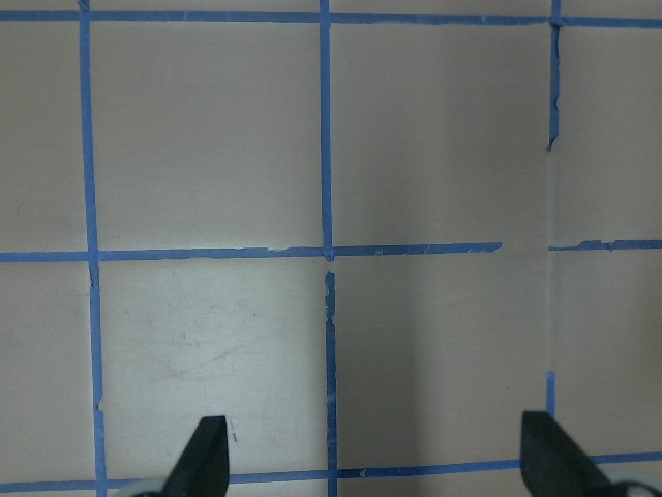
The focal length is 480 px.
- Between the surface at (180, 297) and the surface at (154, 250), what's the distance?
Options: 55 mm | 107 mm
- 55 mm
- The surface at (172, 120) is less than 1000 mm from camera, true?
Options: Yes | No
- Yes
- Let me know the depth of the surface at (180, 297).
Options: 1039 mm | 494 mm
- 494 mm
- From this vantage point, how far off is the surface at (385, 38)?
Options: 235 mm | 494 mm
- 494 mm
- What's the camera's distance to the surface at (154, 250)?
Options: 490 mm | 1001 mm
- 490 mm
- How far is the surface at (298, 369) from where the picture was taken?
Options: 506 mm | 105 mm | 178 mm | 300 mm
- 506 mm
